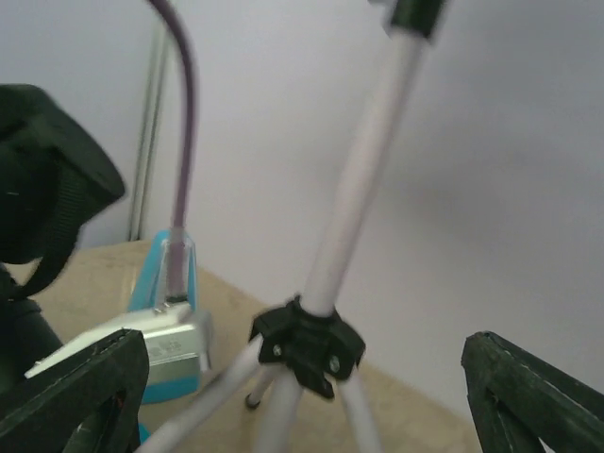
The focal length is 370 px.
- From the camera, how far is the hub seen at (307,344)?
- 0.190 metres
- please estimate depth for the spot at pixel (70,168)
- 0.160 metres
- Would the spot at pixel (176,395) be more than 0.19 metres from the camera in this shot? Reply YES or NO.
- YES
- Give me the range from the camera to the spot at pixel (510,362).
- 0.075 metres
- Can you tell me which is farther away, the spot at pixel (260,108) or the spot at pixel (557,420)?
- the spot at pixel (260,108)
